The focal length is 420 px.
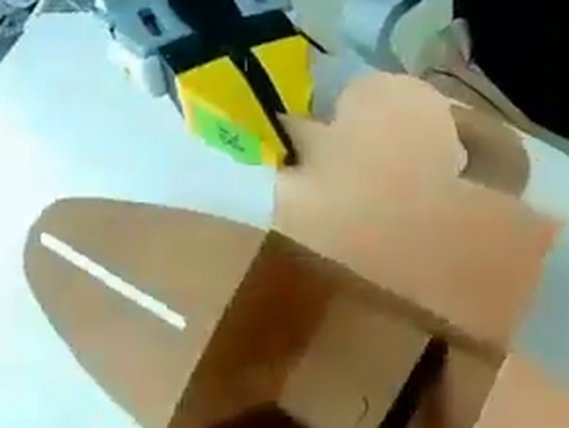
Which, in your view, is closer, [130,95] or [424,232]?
[424,232]

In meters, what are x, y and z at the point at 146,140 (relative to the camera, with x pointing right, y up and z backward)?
(-0.115, 0.064, -0.327)

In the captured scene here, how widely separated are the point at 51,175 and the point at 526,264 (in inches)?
15.63

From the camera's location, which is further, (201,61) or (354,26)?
(354,26)

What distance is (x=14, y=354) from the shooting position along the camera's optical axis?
0.953ft

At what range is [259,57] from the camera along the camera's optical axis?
0.144 meters

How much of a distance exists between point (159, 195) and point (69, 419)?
0.176m

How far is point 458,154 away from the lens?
0.317ft

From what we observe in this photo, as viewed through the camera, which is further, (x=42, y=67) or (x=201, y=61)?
(x=42, y=67)

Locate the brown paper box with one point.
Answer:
(324,383)

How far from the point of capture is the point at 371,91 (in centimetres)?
11.3

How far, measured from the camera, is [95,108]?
37.7 centimetres

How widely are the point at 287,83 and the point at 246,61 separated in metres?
0.022

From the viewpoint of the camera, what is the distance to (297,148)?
132mm

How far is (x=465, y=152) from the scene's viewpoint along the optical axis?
3.78 inches

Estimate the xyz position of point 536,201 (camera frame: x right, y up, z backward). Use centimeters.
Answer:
(14.5, 1.3, -21.1)

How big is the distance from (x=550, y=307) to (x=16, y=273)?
417mm

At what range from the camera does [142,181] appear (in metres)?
0.309
